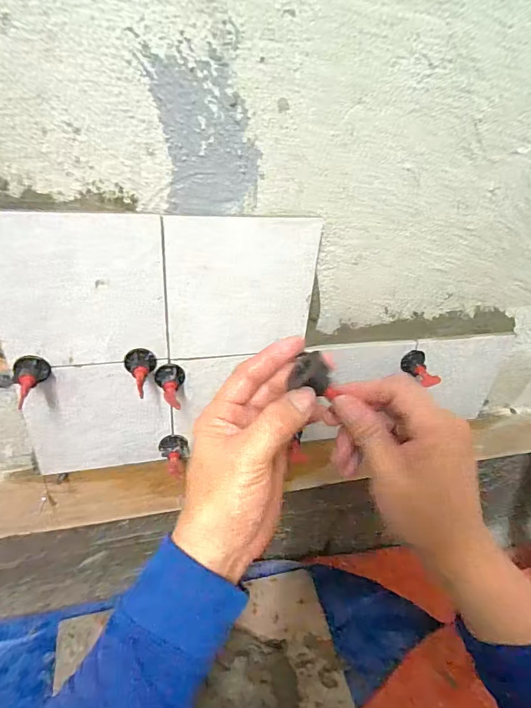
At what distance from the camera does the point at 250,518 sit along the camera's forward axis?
25.5 centimetres

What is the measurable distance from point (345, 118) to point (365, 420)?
0.269m

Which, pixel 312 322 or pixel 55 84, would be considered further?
pixel 312 322

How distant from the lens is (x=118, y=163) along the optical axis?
340 millimetres

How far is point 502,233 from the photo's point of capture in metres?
0.476

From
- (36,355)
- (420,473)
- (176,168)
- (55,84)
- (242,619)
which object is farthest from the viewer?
(242,619)

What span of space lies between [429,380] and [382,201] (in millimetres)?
219

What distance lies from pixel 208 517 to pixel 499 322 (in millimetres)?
486

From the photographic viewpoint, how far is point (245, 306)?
421 mm

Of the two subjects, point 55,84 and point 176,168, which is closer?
point 55,84

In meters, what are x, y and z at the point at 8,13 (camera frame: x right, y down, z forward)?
(-0.172, -0.228, 0.276)

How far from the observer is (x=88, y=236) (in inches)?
13.52

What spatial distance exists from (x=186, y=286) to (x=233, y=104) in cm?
15.8

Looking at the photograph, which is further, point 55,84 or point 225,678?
point 225,678

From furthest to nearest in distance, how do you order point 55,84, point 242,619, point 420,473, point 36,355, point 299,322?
point 242,619, point 299,322, point 36,355, point 55,84, point 420,473

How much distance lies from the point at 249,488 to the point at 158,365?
0.734 feet

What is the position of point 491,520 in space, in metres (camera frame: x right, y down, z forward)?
(0.475, 0.350, 0.866)

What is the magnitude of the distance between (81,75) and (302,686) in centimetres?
80.6

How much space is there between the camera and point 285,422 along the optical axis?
0.255 metres

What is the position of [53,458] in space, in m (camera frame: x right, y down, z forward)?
(-0.240, 0.119, 0.466)

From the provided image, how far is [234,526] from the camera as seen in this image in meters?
0.249

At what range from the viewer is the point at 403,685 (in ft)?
2.152

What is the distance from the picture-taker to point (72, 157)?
0.330 m
